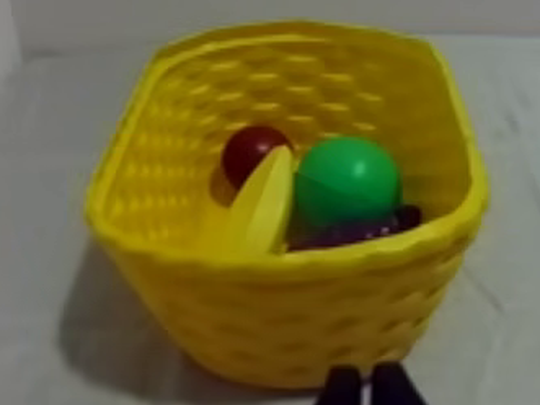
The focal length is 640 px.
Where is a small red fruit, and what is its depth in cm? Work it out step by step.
Pixel: (250, 154)
Edge pixels: (223, 173), (274, 129)
Span in the image = √((274 - 223)² + (173 - 129)²) = 67 px
Actual span ≈ 4.4 cm
Depth = focal length · actual span / span in the image = 640 · 4.4 / 67 = 42.0 cm
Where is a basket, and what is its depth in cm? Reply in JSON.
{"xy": [291, 320], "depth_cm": 26.9}
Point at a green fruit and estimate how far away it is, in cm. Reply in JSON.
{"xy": [349, 182], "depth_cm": 37.2}
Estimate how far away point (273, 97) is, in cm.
44.3
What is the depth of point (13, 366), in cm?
33.3
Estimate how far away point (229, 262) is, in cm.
24.3
